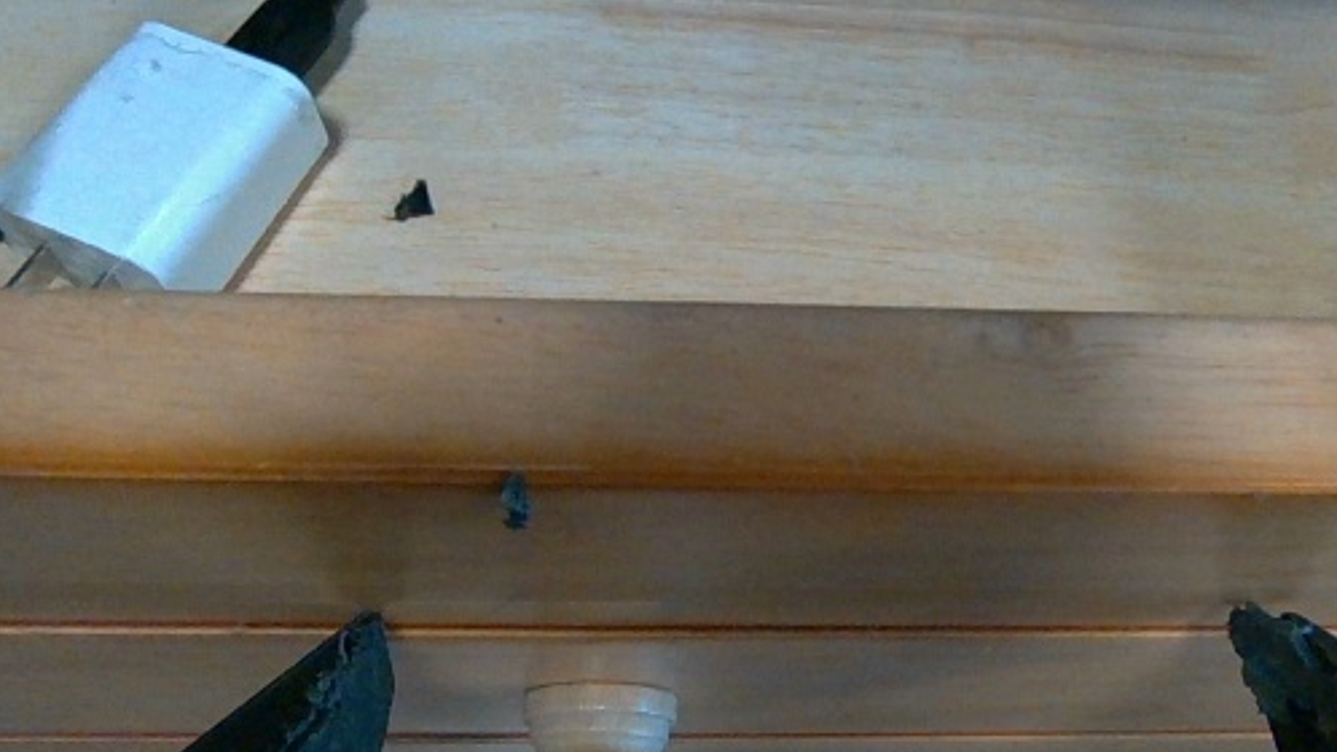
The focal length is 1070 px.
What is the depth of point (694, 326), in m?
0.076
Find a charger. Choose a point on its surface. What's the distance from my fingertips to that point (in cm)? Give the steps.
Where the fingertips would meet: pixel (802, 639), depth ≈ 10.0 cm
Charger: pixel (159, 178), depth ≈ 17.4 cm
Forward = object depth − fingertip depth = 17.4 − 10.0 = 7.4 cm
Right of the fingertips ≈ -9.9 cm
Down from the fingertips ≈ -5.9 cm
Total distance = √(forward² + right² + down²) = √(7.4² + (-9.9)² + (-5.9)²) = 13.7 cm
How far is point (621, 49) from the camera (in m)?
0.224
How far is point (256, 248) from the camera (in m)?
0.192
